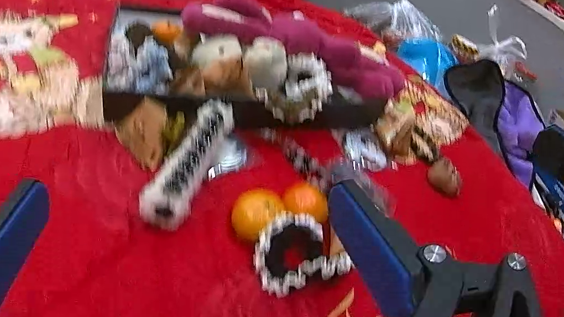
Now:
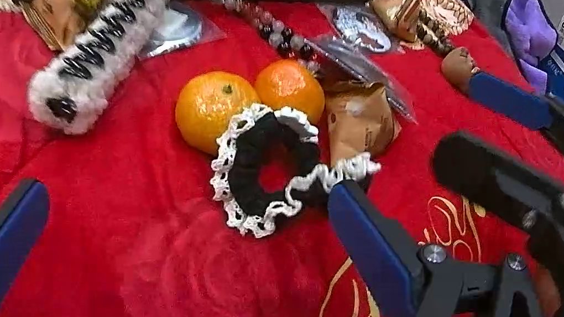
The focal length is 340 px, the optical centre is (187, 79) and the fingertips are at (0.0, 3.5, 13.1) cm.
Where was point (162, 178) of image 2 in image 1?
[222, 257]
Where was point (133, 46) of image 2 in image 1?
[203, 169]
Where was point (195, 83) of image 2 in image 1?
[244, 197]
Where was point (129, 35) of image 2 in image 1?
[202, 162]
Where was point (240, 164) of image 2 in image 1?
[272, 251]
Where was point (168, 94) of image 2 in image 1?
[225, 203]
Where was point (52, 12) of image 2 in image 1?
[144, 139]
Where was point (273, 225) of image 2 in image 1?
[288, 291]
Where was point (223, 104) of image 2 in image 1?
[263, 214]
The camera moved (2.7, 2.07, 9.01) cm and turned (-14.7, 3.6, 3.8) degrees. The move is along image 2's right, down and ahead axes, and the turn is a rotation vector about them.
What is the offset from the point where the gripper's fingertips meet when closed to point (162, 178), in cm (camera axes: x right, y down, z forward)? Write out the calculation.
In image 1: (222, 257)
Lens distortion: too large to triangulate
Estimated depth ≈ 14.0 cm
Right of the camera = (x - centre x) * depth / focal length = (162 - 187) * 14.0 / 340 = -1.0 cm
Down from the camera = (y - centre y) * depth / focal length = (178 - 79) * 14.0 / 340 = 4.1 cm
Offset = (right, down, depth) - fingertips = (-1.0, 4.1, 14.0) - (0.0, 3.5, 13.1) = (-1.0, 0.6, 0.9) cm
Between the fingers? maybe
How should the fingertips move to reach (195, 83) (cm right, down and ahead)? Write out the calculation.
In image 1: (244, 197)
Lens distortion: too large to triangulate
Estimated depth ≈ 15.4 cm
Right of the camera = (x - centre x) * depth / focal length = (195 - 187) * 15.4 / 340 = 0.4 cm
Down from the camera = (y - centre y) * depth / focal length = (83 - 79) * 15.4 / 340 = 0.2 cm
Offset = (right, down, depth) - fingertips = (0.4, 0.2, 15.4) - (0.0, 3.5, 13.1) = (0.4, -3.3, 2.3) cm
Between the fingers? no
